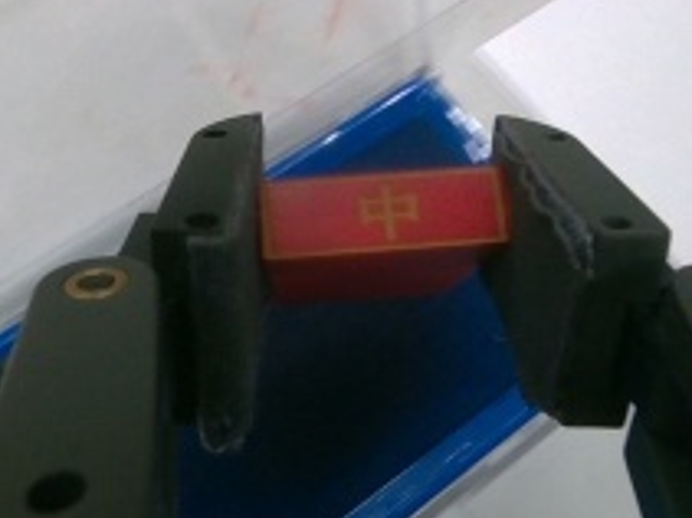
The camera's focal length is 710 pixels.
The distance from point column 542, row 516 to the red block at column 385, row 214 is 10.1 cm.
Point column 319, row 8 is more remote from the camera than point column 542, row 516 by 4.3 cm.
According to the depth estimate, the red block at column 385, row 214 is 9.9 cm from the camera.
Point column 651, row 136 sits 20.0 cm from the camera.
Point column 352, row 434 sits 15.4 cm from the camera.
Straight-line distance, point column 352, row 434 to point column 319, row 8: 12.4 cm.
